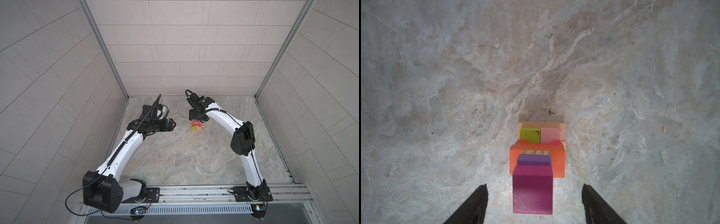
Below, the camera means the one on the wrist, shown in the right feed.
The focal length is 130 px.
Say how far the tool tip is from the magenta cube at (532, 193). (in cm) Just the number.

0.5

